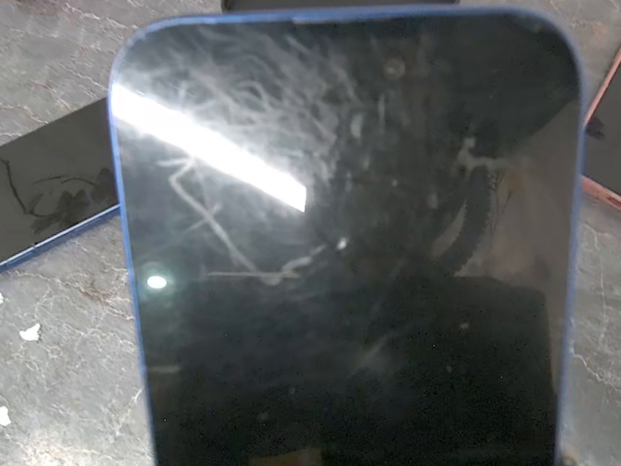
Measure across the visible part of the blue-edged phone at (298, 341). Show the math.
Real size ~ 6.9 cm
Opposite edges: (138, 341), (567, 341)
Size in pixels = 567 - 138 = 429 px
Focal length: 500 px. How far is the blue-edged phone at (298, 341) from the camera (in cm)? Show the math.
Distance = focal length * real size / size in pixels = 500 * 6.9 / 429 = 8.0 cm
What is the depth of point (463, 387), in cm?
8.0
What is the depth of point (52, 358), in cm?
26.8
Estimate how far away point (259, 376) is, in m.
0.08
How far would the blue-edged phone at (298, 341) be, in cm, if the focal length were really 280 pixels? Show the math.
Distance = focal length * real size / size in pixels = 280 * 6.9 / 429 = 4.5 cm
